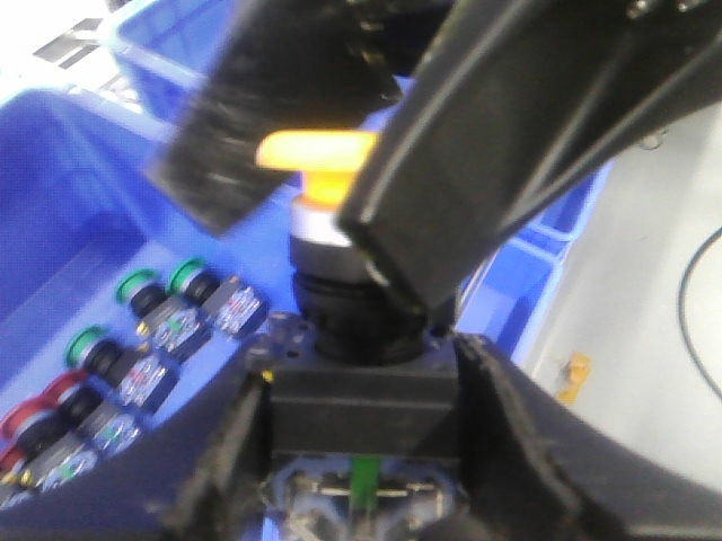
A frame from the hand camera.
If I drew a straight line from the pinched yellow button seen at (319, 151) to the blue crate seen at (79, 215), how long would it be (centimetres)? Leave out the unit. 44.7
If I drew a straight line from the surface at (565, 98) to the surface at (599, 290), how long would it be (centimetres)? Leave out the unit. 141.0
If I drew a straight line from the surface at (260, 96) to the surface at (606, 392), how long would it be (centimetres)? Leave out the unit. 128.5
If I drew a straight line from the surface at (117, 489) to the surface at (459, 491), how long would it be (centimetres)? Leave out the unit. 6.0
